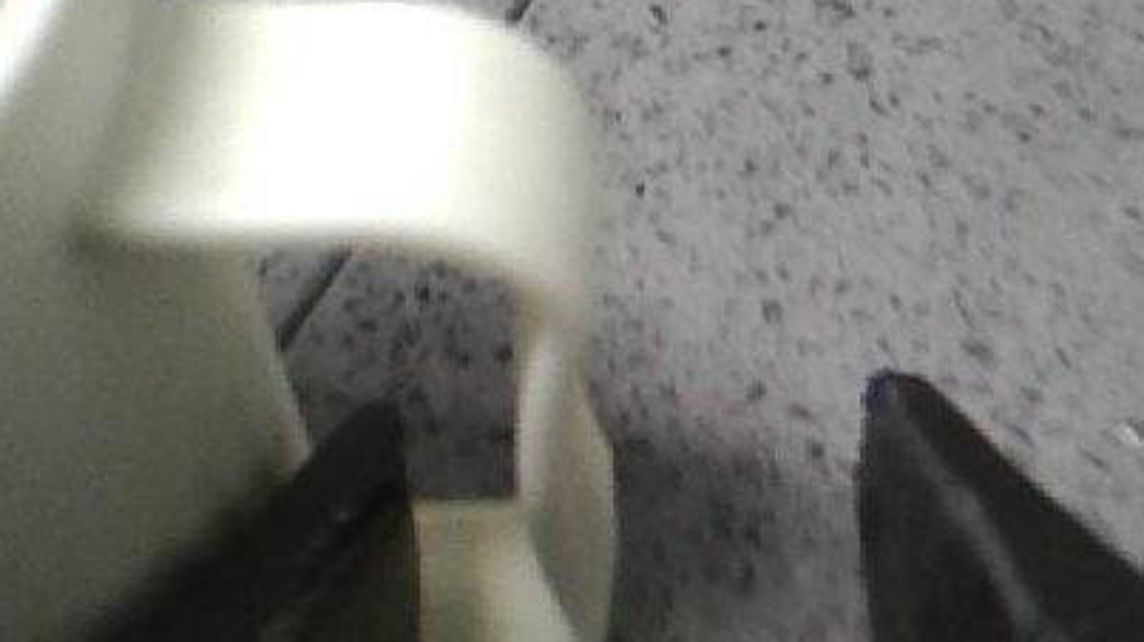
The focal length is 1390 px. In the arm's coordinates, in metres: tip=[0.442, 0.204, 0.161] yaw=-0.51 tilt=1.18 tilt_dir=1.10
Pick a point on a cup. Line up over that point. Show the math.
Cup: at (9, 169)
Spot straight below the gripper: (675, 622)
Gap right in the image ≈ -0.019 m
Gap up in the image ≈ -0.023 m, after correcting for the viewing angle (in raw pixels, the point is above the landing spot)
Image right, in the arm's axes = (cos(yaw), sin(yaw)) = (cos(-0.51), sin(-0.51)) = (0.873, -0.488)
Image up, in the arm's axes = (-sin(yaw), cos(yaw)) = (0.488, 0.873)
Move = gap right · image right + gap up · image up = -0.019 · (0.873, -0.488) + (-0.023) · (0.488, 0.873) = (-0.028, -0.011) m
Goal = tip + move = (0.442, 0.204) + (-0.028, -0.011) = (0.414, 0.193) m
Distance to move = √((-0.028)² + (-0.011)²) = 0.030 m
Lined up to begin with (within 0.02 m)? 0.030 ≥ 0.02, so no
